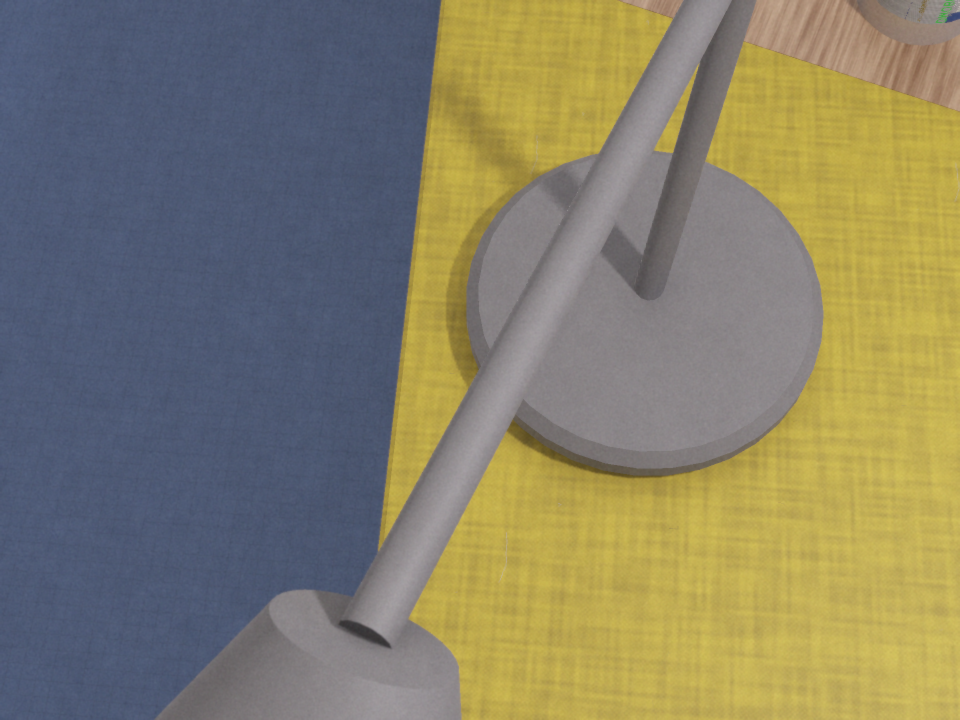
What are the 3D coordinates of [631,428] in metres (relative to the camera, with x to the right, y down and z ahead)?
(0.057, 0.026, 0.533)

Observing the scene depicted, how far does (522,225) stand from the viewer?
570 mm

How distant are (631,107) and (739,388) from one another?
205 millimetres

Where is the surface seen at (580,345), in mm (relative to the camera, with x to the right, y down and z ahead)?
(39, -6, 547)

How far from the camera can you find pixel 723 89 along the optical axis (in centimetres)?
47.8

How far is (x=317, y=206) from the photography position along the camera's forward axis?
1386 mm

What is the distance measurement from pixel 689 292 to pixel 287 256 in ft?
2.799

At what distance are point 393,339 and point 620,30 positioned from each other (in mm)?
720

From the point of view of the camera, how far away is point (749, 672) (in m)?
0.512

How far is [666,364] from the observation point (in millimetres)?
544

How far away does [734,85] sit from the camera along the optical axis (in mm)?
619

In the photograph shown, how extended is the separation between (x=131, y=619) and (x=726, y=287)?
810 millimetres

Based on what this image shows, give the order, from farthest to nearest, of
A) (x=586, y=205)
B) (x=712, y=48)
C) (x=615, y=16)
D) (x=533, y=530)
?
1. (x=615, y=16)
2. (x=533, y=530)
3. (x=712, y=48)
4. (x=586, y=205)

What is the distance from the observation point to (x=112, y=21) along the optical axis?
1.481 meters

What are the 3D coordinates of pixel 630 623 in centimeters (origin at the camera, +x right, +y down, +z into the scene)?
(5.6, 9.7, 52.0)

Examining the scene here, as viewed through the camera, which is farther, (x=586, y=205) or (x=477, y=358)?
(x=477, y=358)

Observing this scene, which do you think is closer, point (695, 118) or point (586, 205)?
point (586, 205)

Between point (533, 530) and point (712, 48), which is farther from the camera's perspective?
point (533, 530)

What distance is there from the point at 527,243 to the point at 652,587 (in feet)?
0.476

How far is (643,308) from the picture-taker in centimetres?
55.4

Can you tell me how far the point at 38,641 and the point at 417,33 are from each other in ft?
2.337

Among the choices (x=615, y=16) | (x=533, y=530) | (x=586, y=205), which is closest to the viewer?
(x=586, y=205)

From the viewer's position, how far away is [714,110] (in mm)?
484
